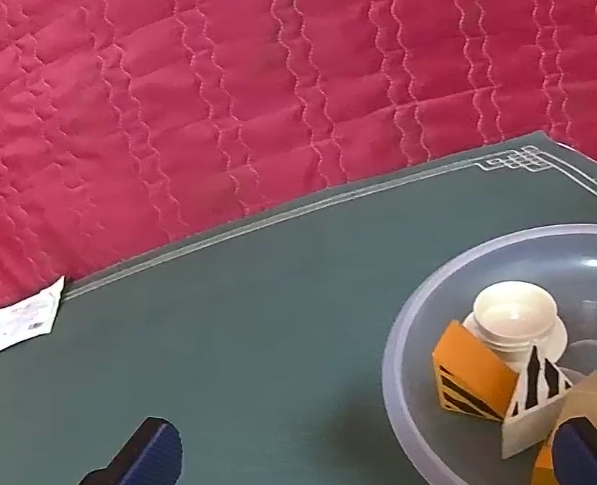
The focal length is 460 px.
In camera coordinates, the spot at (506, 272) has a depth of 272 mm.
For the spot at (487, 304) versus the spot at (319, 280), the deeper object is the spot at (319, 280).
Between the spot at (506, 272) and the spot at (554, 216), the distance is 126 mm.
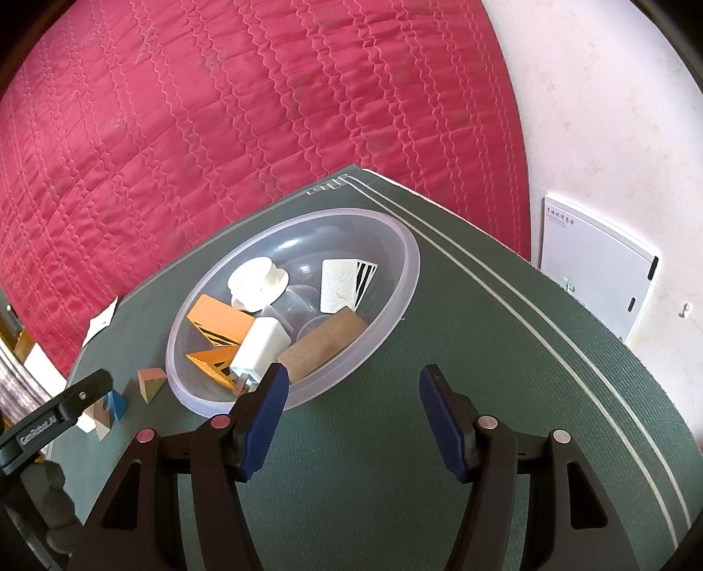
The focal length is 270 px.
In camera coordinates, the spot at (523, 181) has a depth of 627 mm.
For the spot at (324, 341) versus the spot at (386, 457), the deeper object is the spot at (324, 341).
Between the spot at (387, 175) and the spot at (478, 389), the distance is 509 mm.
